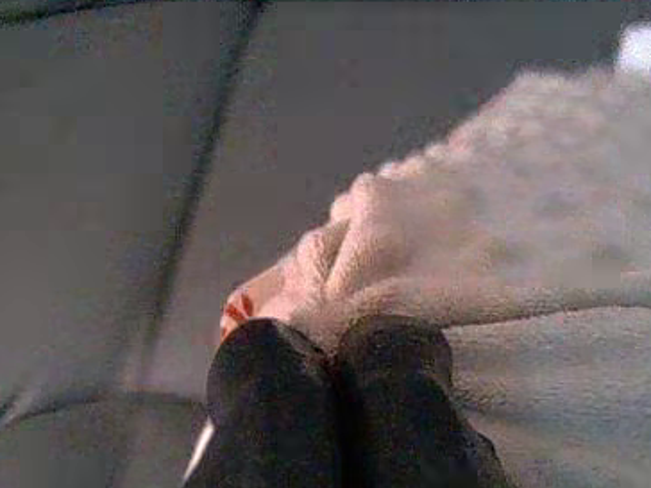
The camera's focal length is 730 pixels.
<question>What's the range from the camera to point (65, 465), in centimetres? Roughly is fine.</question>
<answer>27</answer>
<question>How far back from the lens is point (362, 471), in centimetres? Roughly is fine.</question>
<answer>7</answer>
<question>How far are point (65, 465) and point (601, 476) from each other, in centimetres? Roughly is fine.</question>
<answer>22</answer>
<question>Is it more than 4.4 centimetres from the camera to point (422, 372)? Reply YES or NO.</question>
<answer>YES</answer>
